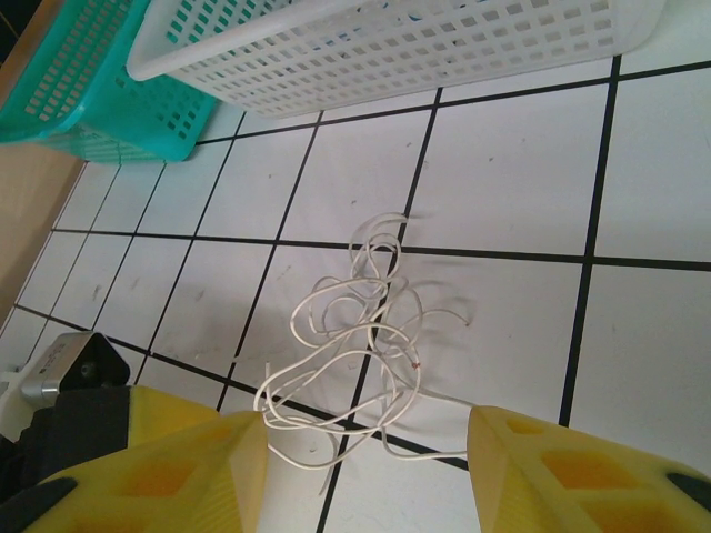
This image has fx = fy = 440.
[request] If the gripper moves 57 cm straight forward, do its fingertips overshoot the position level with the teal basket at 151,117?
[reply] yes
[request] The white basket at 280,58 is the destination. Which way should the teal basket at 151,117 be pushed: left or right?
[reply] right
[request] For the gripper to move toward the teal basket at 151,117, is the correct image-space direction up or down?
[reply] up
